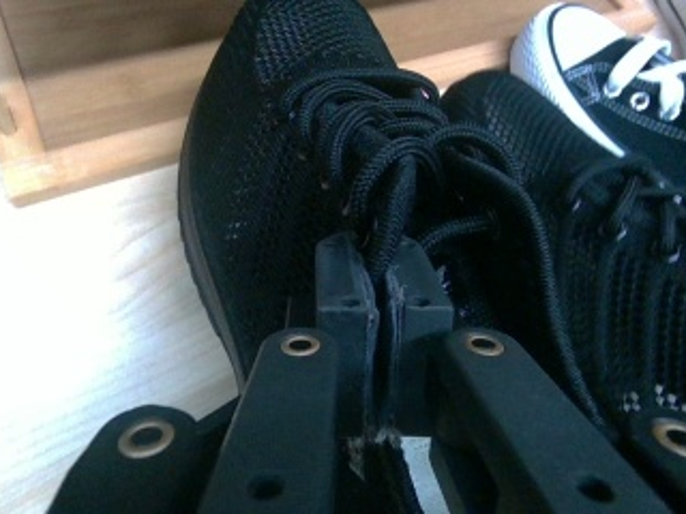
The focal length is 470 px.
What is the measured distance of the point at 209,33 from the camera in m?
0.280

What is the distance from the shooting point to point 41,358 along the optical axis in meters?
0.187

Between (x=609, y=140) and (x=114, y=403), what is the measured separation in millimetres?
288

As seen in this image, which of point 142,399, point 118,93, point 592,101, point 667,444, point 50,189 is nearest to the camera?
point 667,444

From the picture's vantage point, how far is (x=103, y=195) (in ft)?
0.734

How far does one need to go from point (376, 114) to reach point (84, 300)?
155 millimetres

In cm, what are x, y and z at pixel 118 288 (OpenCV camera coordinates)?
(-10.2, 1.4, 20.6)

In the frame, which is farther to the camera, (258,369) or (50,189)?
(50,189)

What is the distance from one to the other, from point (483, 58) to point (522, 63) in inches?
1.16

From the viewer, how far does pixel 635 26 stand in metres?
0.382

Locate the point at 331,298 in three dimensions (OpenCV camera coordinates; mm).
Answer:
(-2, 7, 82)

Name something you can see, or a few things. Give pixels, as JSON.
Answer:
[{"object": "laces", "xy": [380, 161]}]

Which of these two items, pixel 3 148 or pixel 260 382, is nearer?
pixel 260 382

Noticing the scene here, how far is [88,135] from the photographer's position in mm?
231

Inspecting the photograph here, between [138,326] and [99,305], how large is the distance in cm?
2.0

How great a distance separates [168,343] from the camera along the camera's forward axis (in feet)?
0.658

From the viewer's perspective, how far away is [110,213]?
0.221 metres

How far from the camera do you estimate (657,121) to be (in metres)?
0.264
